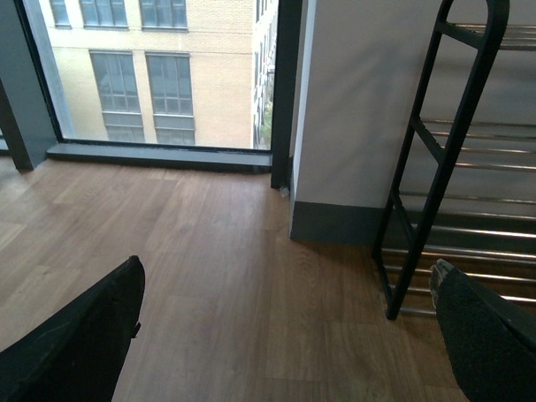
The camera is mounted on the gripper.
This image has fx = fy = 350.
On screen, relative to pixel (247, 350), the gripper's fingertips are higher.
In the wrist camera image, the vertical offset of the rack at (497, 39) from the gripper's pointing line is 0.025 metres up.
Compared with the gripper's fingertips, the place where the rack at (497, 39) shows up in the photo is higher.
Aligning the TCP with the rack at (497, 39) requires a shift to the right.
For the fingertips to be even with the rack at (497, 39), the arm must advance 0.348 metres.
